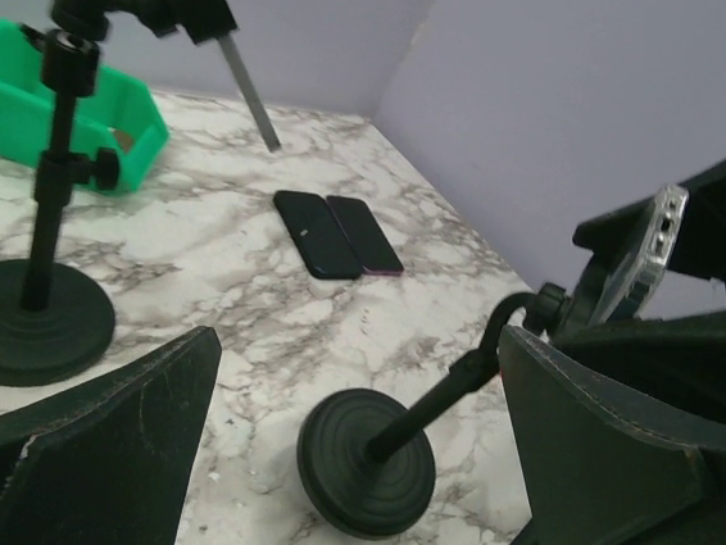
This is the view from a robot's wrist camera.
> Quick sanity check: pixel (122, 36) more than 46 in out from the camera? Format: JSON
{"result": false}
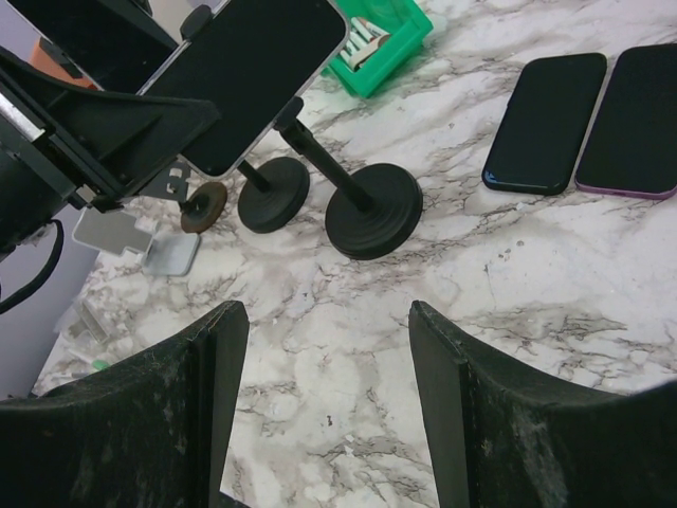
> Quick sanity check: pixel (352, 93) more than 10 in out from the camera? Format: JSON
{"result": true}
